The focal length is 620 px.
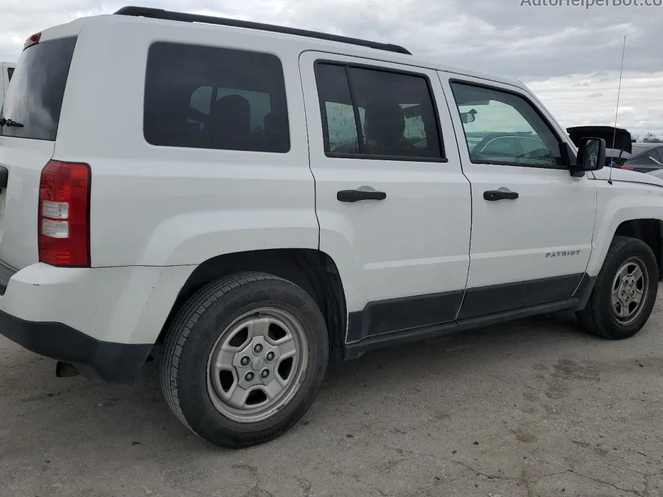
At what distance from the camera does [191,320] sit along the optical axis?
2680 mm

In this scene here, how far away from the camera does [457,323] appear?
3.75 meters

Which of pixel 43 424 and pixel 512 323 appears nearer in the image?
pixel 43 424

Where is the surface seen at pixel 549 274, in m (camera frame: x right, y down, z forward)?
(1.45, 0.17, 4.16)

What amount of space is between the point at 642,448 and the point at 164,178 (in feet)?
8.47

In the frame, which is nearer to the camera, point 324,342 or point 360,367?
point 324,342

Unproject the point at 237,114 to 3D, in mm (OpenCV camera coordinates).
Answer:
(-431, -618, 2850)

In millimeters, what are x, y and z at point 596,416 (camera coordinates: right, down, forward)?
(1437, 911, 3392)

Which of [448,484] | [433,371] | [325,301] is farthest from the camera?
[433,371]

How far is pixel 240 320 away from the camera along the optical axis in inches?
111

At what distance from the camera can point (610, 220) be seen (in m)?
4.49

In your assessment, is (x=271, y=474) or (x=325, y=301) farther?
(x=325, y=301)

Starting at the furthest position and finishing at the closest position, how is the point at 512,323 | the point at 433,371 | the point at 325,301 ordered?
the point at 512,323, the point at 433,371, the point at 325,301

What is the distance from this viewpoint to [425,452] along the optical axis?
9.69 ft

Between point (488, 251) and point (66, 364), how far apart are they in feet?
7.82

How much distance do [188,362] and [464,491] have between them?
1284mm

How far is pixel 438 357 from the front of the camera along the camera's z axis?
169 inches

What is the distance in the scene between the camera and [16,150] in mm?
2856

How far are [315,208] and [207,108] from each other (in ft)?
2.22

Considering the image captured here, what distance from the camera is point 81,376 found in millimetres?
3786

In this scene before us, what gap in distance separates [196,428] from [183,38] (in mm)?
1717

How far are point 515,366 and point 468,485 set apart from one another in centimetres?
164

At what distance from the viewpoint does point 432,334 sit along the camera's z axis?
11.8ft
